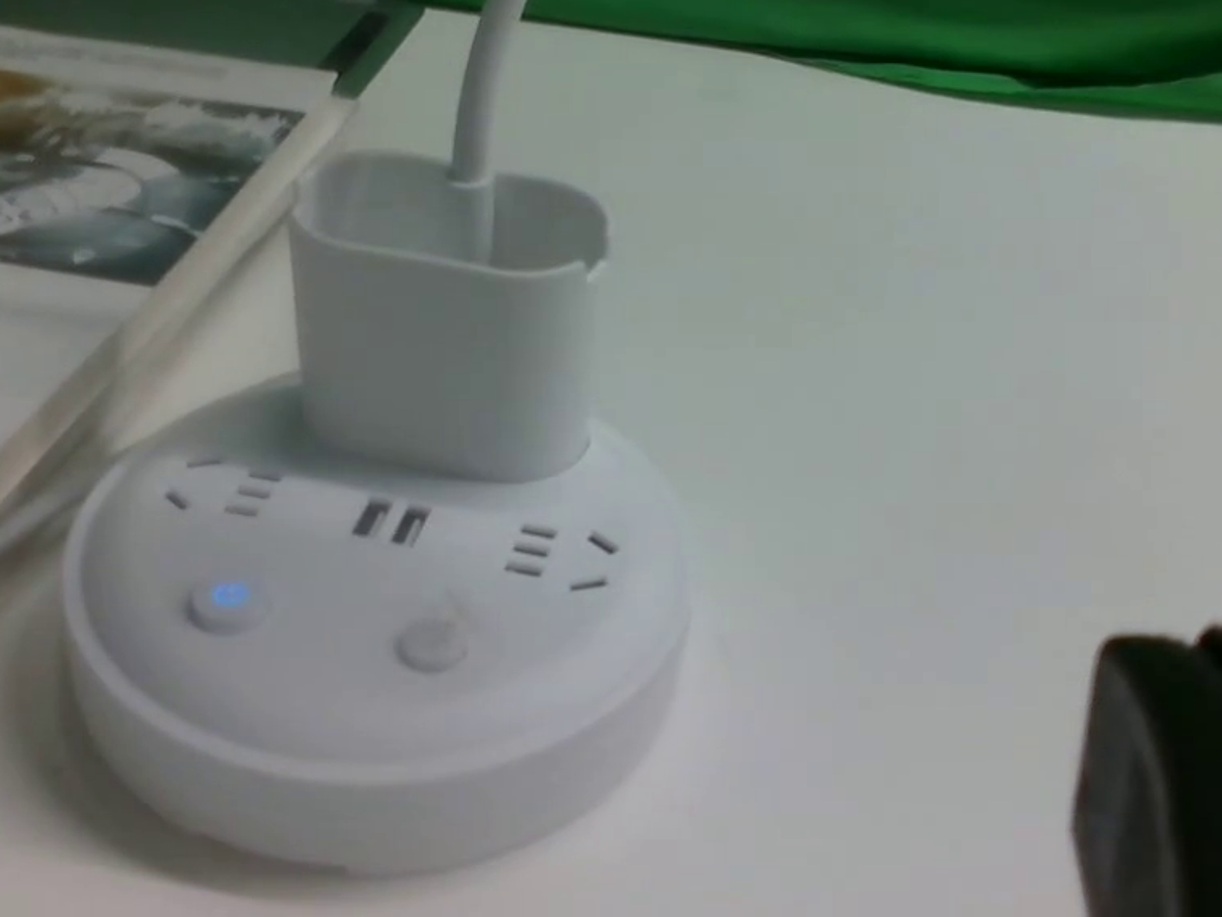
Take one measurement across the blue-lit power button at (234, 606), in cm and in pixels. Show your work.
Physical span ≈ 1.5 cm
Opposite edges: (189, 606), (269, 606)
Apparent span = 269 - 189 = 80 px
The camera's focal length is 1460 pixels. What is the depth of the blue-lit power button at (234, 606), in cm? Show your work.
Distance from the camera = focal length * physical span / apparent span = 1460 * 1.5 / 80 = 27.4 cm
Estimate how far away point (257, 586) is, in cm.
29.8
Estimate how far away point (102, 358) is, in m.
0.352
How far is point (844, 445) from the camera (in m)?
0.418
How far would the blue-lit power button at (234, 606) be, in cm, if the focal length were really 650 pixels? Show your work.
Distance from the camera = focal length * physical span / apparent span = 650 * 1.5 / 80 = 12.2 cm
